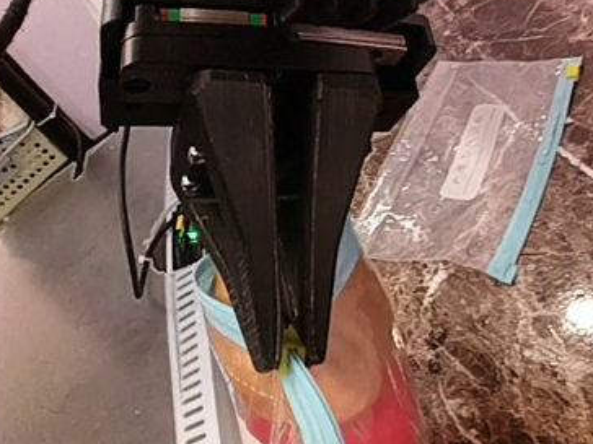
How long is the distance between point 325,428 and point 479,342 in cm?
19.9

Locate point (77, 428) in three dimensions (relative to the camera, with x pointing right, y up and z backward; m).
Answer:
(-0.188, -0.175, -0.430)

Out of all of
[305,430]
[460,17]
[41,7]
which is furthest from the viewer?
[41,7]

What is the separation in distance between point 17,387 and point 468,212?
1.542 feet

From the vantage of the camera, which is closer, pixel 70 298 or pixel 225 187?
pixel 225 187

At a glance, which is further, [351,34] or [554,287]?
[554,287]

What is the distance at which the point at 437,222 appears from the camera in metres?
0.366

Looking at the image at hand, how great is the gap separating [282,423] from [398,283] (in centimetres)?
21.8

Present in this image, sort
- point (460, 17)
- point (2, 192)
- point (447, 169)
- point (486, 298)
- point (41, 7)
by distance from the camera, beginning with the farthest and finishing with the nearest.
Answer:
point (2, 192) → point (41, 7) → point (460, 17) → point (447, 169) → point (486, 298)

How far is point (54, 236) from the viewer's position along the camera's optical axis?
662 mm

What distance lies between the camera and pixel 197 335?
0.422 meters

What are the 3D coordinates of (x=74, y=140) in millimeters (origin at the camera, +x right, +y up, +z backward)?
(-316, 111, -744)

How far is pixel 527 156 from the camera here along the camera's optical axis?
35.6 cm

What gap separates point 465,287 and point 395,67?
0.191m

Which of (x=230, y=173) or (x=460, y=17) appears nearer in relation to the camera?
(x=230, y=173)

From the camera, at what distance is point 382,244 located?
1.254ft

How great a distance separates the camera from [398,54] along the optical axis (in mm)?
168

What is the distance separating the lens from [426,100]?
17.56 inches

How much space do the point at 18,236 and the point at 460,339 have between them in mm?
644

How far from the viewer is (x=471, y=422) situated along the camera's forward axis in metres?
0.275

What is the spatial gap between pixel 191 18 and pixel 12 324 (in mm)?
572

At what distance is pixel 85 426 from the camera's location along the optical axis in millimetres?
428

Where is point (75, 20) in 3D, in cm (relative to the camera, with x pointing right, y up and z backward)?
(-29.0, 25.5, -65.4)
